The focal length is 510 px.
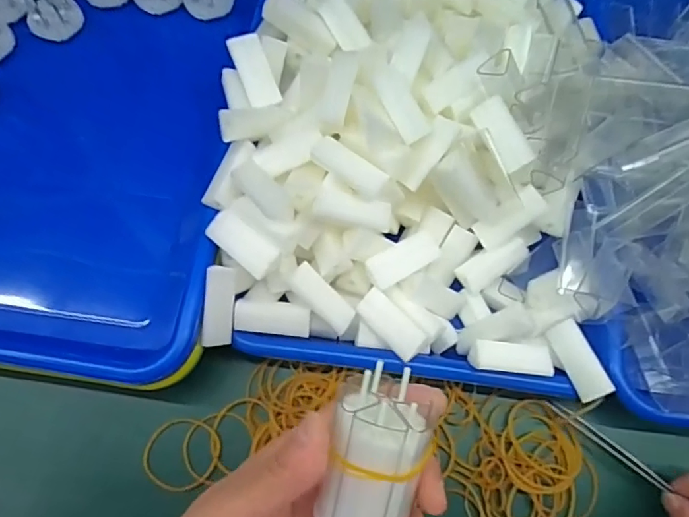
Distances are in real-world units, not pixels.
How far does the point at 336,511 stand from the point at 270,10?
29.3cm

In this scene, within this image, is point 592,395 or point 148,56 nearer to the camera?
point 592,395

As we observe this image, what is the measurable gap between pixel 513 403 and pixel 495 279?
79 mm

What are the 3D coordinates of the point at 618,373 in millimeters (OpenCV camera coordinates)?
(162, 68, 298)

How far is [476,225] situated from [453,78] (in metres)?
0.090

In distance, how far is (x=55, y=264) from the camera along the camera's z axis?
34.2 cm

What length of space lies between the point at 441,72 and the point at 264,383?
221 millimetres

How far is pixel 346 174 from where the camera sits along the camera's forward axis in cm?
29.1

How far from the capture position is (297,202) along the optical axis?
0.288 metres

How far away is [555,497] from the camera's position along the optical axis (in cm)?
29.9

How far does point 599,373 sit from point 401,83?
0.662 ft

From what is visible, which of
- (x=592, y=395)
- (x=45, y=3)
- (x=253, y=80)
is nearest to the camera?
(x=592, y=395)

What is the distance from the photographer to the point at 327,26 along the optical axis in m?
0.329

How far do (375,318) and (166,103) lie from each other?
9.80 inches

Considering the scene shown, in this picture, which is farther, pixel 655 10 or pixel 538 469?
pixel 655 10

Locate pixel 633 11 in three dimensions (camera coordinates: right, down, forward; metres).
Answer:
(0.223, -0.191, 0.390)

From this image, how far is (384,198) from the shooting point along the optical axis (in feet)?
0.975

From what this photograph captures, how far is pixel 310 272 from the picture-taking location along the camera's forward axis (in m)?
0.299

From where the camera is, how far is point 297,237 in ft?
0.955

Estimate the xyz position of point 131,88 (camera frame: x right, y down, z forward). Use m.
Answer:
(-0.170, -0.136, 0.403)

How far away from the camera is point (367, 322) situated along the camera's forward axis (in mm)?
306

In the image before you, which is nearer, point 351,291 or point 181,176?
point 351,291

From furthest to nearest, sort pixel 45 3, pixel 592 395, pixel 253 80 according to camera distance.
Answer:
1. pixel 45 3
2. pixel 253 80
3. pixel 592 395
